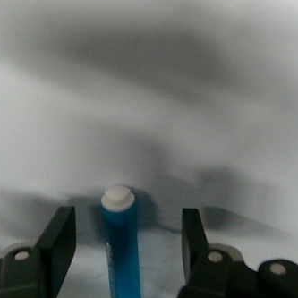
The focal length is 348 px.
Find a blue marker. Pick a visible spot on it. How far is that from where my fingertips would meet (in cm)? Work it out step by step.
Where the fingertips would meet: at (130, 228), depth: about 16.4 cm
Blue marker: at (121, 244), depth: about 15.8 cm
Forward = object depth - fingertip depth = 15.8 - 16.4 = -0.6 cm
Right of the fingertips: about -0.4 cm
Down from the fingertips: about 0.6 cm
Straight-line distance = sqrt(forward^2 + right^2 + down^2) = sqrt((-0.6)^2 + (-0.4)^2 + 0.6^2) = 0.9 cm
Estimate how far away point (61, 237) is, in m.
0.135
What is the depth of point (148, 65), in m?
0.147
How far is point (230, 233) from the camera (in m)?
0.169
